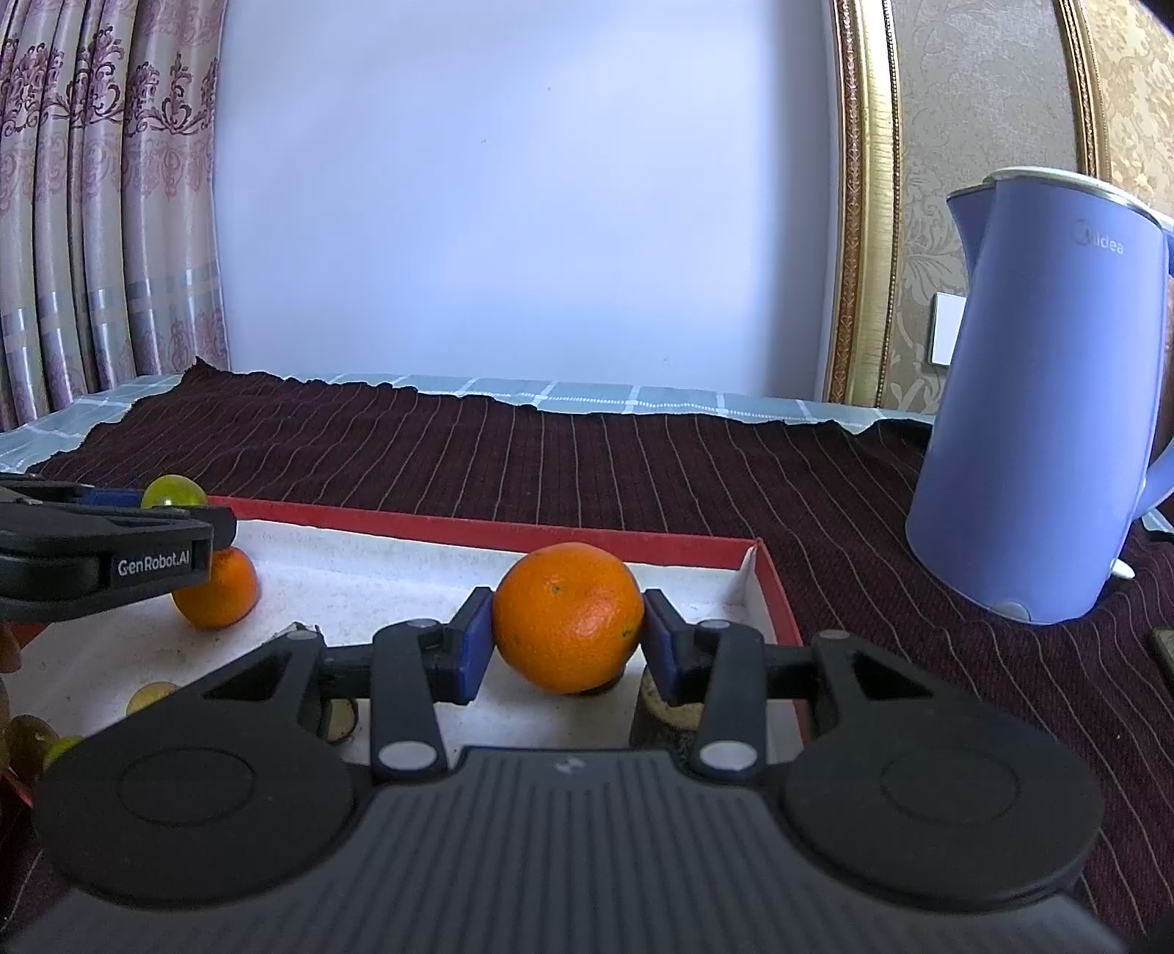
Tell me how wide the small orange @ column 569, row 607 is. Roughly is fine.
About 4 centimeters across.
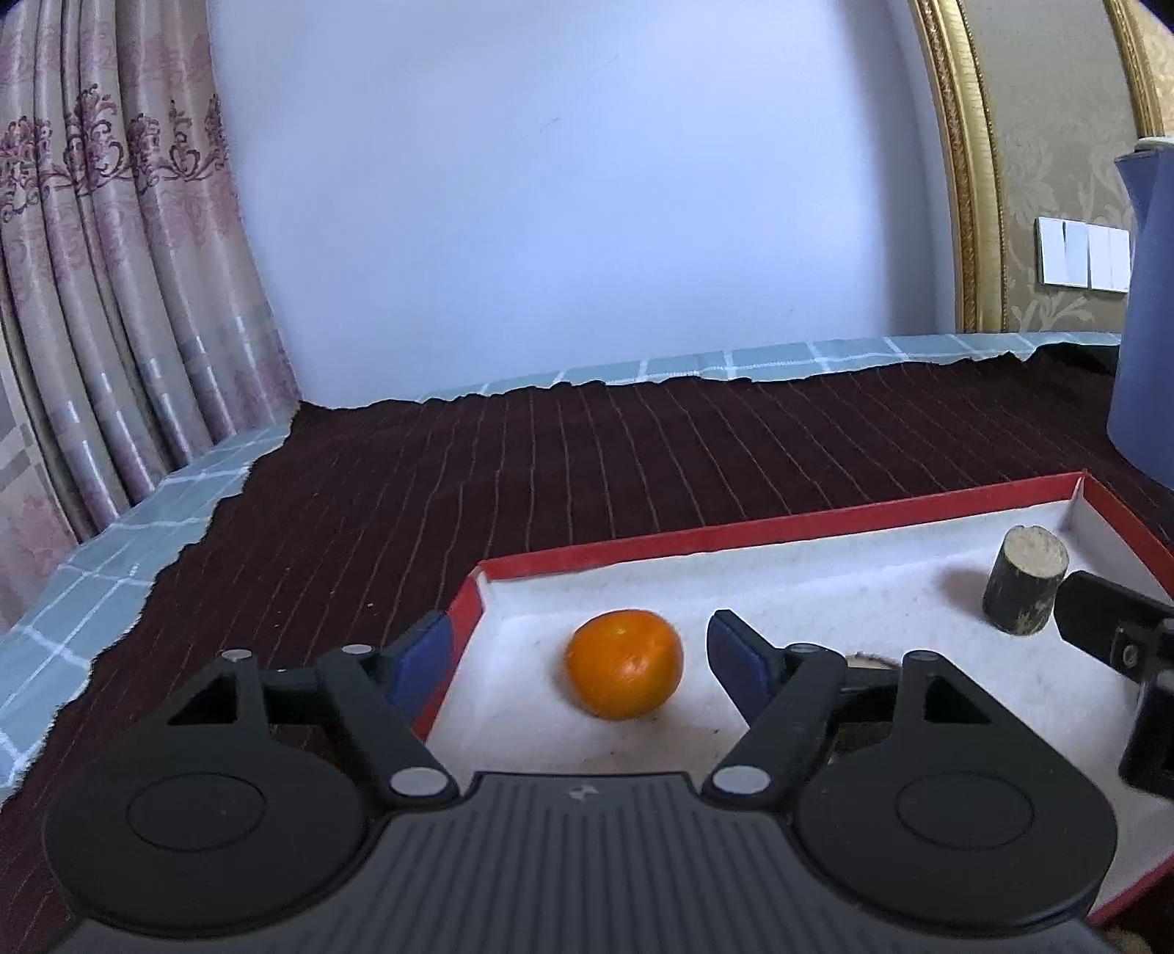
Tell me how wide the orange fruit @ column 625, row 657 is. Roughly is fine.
About 4 centimeters across.
